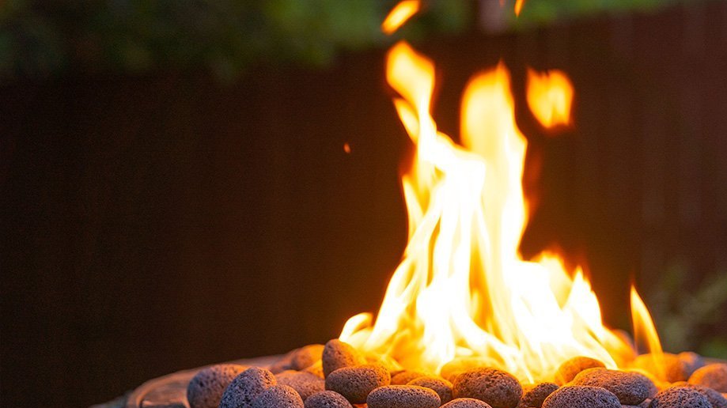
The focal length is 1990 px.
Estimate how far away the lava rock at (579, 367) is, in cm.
118.7
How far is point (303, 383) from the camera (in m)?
1.17
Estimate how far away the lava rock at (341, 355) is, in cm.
119.1
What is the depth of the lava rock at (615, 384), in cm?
113.6
